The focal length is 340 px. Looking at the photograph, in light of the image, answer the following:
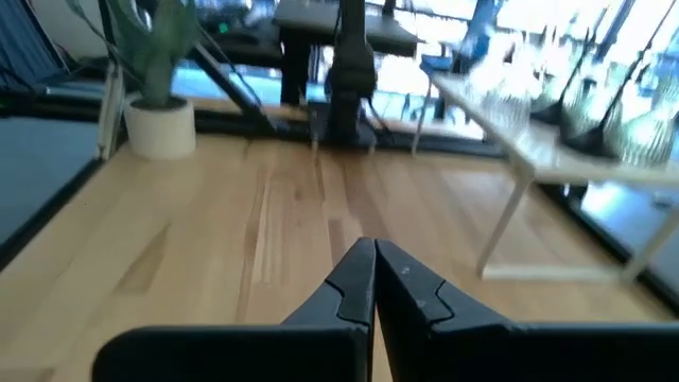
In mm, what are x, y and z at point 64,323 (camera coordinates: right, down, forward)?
(-237, 110, 286)

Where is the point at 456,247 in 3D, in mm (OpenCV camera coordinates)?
(144, 74, 452)

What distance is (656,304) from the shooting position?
420 mm

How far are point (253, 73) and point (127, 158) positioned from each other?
539mm

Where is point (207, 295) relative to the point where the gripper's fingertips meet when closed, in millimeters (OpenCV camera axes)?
(-145, 82, 221)

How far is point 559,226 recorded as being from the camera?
0.54m

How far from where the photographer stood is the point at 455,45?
7.845 ft

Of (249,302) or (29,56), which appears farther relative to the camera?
(29,56)

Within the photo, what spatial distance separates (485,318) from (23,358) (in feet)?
1.15

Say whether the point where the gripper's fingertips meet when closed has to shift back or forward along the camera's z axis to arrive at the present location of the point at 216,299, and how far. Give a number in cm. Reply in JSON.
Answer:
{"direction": "forward", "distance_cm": 22.0}

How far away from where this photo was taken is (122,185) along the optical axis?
0.45 m

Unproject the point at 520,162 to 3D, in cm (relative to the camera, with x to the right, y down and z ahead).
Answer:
(17.9, -2.9, 35.2)

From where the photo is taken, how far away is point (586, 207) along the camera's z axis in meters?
0.56

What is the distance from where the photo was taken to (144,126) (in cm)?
48.6

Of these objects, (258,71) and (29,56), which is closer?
(258,71)

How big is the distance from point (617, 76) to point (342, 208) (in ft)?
1.29

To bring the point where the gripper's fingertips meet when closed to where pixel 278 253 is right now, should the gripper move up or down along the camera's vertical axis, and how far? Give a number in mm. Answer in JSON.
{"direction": "down", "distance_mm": 52}

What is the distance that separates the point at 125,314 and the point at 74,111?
0.44 metres

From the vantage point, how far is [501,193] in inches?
23.48

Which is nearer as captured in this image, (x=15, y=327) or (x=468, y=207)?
(x=15, y=327)

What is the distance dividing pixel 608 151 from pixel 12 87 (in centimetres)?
90.0

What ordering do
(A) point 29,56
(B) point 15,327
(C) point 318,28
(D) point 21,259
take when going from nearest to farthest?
(B) point 15,327
(D) point 21,259
(C) point 318,28
(A) point 29,56

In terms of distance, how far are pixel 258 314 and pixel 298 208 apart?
0.576 feet

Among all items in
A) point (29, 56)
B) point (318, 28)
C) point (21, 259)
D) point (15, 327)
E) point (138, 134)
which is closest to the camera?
point (15, 327)

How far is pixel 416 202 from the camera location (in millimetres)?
531

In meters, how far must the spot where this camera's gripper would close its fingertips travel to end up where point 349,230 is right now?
0.34

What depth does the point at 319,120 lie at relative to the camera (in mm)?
676
